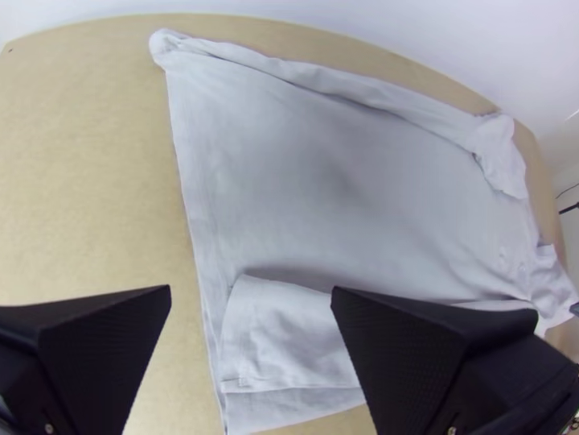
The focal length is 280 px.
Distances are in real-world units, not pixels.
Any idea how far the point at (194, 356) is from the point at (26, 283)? ~145 mm
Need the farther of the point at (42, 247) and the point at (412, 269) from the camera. the point at (412, 269)
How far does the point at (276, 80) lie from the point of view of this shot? ~262 mm
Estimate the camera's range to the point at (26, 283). ~135 mm
